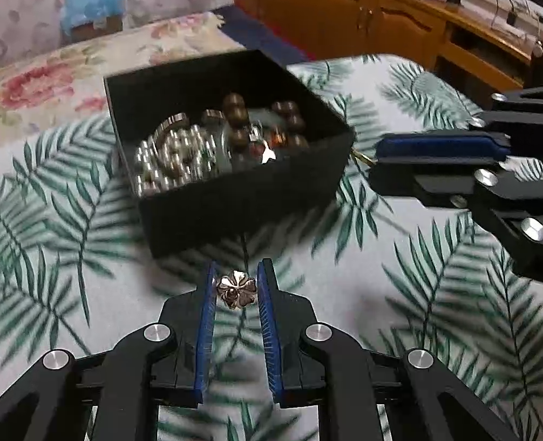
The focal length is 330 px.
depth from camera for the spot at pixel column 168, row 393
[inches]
It's 2.6 in away.
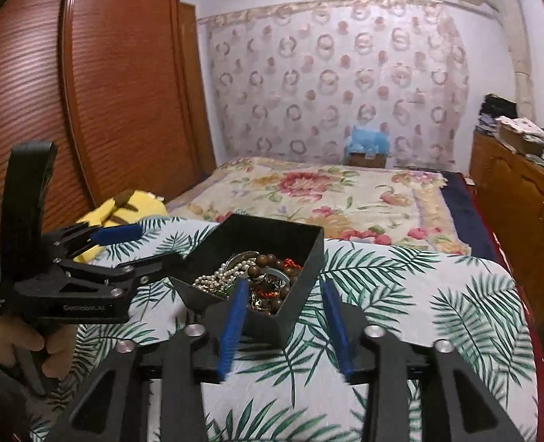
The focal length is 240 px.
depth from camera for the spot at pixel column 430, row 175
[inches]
It's 44.7 in away.
